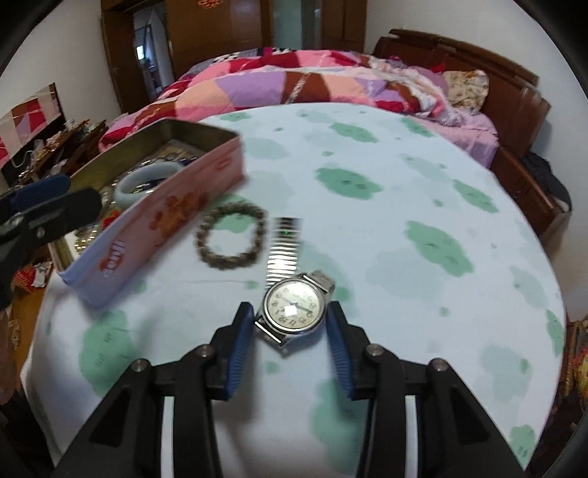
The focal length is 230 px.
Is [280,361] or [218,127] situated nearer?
[280,361]

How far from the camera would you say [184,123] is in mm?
229

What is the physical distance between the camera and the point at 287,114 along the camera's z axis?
322mm

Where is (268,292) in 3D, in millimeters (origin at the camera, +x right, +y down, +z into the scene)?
(-14, 29, 121)

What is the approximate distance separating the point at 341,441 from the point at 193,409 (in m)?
0.087

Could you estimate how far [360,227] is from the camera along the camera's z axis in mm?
176

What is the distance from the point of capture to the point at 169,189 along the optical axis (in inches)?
5.71

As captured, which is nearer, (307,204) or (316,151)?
(307,204)

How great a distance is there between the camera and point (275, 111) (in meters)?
0.328

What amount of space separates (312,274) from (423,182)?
0.182 metres

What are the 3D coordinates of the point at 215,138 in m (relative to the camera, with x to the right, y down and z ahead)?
(-0.084, -0.110, 0.218)

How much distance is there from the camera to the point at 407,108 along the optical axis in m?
0.787

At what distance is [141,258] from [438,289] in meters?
0.226

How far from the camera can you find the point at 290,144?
10.29 inches

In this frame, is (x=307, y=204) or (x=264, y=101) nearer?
(x=307, y=204)

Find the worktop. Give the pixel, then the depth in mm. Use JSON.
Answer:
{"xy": [386, 235], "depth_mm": 171}

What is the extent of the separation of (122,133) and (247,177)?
79.4 centimetres

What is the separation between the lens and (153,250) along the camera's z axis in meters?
0.155
